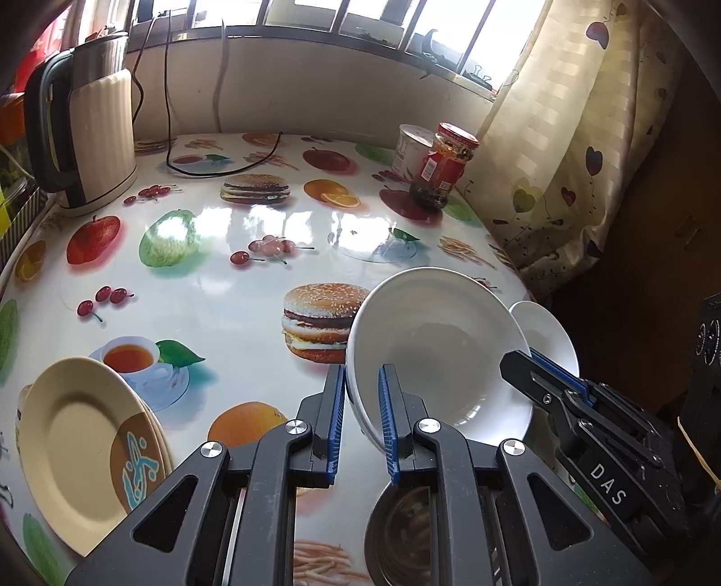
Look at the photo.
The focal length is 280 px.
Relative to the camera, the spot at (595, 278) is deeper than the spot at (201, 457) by 23.6 inches.
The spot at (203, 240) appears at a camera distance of 9.9 inches.
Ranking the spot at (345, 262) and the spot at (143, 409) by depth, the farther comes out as the spot at (345, 262).
